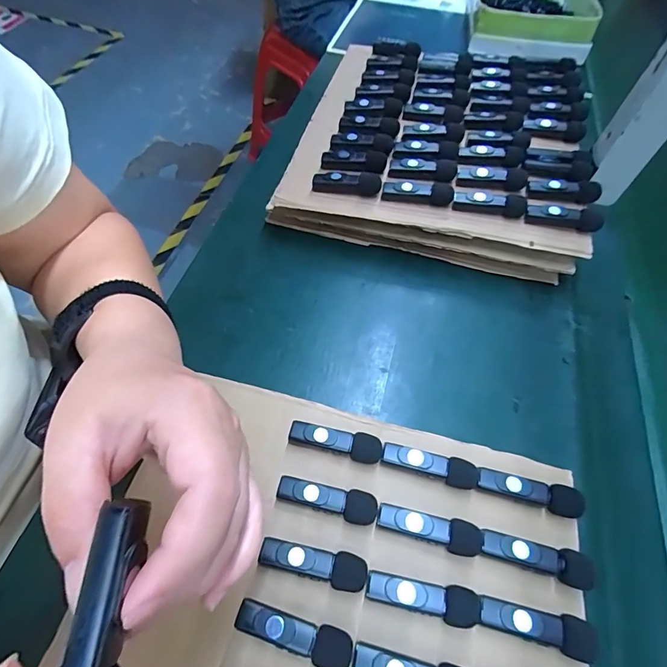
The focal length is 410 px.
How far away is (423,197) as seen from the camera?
14.89 inches

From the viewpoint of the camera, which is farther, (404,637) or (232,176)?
(232,176)

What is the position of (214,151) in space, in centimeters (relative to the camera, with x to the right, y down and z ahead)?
(-46.5, -71.2, 157.8)

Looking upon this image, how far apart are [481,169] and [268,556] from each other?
0.366m

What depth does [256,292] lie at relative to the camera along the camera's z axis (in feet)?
1.231

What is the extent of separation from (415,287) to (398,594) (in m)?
0.247

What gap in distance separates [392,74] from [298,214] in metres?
0.243

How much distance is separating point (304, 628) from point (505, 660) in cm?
11.4

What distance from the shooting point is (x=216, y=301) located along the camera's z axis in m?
0.363

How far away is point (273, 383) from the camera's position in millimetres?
329

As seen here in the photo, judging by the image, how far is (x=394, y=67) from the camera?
50.1 centimetres

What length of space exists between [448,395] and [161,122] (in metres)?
1.893

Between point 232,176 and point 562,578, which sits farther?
point 232,176

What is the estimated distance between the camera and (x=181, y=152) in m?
1.570

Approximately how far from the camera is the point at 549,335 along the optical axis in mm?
361

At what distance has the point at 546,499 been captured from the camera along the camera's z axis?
0.276 metres

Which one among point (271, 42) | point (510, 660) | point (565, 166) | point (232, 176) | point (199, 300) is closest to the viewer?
point (510, 660)

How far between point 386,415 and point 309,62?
1150 mm

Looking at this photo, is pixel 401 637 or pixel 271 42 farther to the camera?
pixel 271 42

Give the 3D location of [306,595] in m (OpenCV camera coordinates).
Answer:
(-0.016, 0.158, 0.256)

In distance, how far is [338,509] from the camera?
0.270 m

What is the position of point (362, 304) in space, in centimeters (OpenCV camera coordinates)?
(2.7, -2.7, 37.8)

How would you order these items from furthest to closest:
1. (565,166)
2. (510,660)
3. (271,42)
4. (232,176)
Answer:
(232,176)
(271,42)
(565,166)
(510,660)
